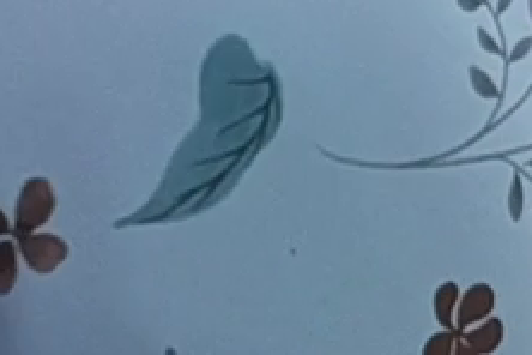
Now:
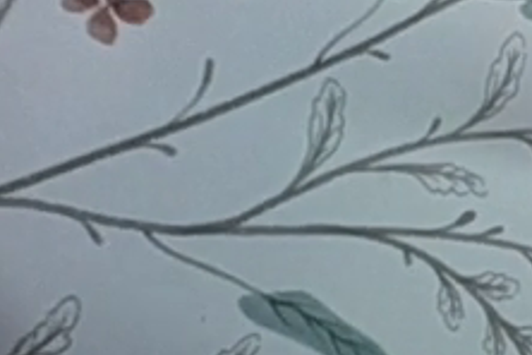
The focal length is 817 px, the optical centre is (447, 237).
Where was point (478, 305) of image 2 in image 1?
out of view
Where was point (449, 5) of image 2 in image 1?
out of view
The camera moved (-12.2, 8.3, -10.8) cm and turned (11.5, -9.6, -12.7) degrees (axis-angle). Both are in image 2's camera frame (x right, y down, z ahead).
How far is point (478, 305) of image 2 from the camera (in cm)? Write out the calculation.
Same point in image 1: out of view, so can't triangulate
Depth by eye ≈ 13.8 cm
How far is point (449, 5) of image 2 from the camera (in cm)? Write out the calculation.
Same point in image 1: out of view, so can't triangulate
Depth by eye ≈ 13.7 cm
